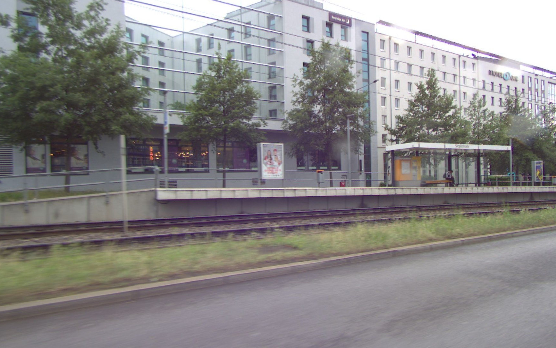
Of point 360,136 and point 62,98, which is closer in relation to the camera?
point 62,98

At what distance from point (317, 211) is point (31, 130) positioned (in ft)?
65.5

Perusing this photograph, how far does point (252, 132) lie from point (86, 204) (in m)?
17.3

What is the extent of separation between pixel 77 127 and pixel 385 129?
38.6m

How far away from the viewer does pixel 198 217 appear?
1217 centimetres

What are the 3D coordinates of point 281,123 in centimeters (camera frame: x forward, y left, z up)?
(3795, -43, 588)

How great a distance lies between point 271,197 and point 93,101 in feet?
48.1

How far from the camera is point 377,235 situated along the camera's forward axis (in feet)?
22.5

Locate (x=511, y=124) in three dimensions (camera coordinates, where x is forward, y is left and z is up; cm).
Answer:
(4661, -3518, 718)

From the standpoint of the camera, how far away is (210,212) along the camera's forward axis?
45.5 ft

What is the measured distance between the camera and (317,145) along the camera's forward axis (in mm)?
31741

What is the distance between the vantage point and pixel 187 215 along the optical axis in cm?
1203

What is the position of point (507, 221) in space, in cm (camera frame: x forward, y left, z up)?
(909, -674, -133)

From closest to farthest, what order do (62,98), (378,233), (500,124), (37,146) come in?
1. (378,233)
2. (62,98)
3. (37,146)
4. (500,124)

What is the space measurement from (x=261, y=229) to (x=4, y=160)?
29402mm

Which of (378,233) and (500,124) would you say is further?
(500,124)

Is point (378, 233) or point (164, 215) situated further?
point (164, 215)

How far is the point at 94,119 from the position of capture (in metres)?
21.8

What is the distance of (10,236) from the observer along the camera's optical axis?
841cm

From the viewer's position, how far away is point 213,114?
2639 centimetres

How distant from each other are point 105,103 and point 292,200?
18469 millimetres

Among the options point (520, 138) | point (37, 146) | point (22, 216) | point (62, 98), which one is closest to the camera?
point (22, 216)

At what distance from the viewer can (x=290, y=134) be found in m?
35.1
